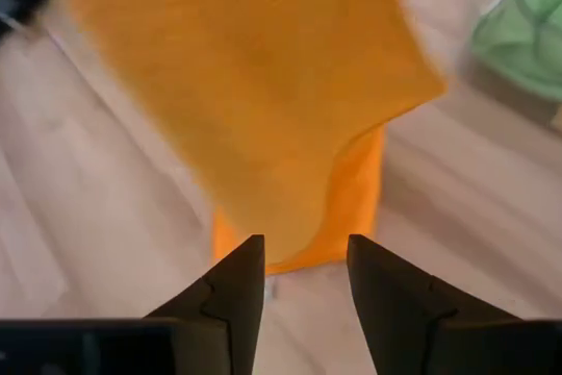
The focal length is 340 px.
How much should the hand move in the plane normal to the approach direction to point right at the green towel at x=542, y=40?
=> 15.8 cm to the right / 7.0 cm up.
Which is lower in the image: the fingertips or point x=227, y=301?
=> Point x=227, y=301.
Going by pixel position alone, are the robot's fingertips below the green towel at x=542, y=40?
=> Yes.
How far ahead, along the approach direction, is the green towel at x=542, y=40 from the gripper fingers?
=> 13.7 cm.
